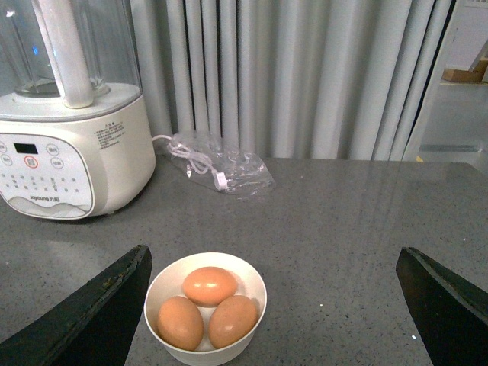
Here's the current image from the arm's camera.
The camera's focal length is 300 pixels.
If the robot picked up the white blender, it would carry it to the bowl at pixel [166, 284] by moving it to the right in the frame.
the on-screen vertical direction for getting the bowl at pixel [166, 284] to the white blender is up
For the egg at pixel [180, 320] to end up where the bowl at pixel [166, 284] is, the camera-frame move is 0.023 m to the left, 0.020 m up and 0.042 m forward.
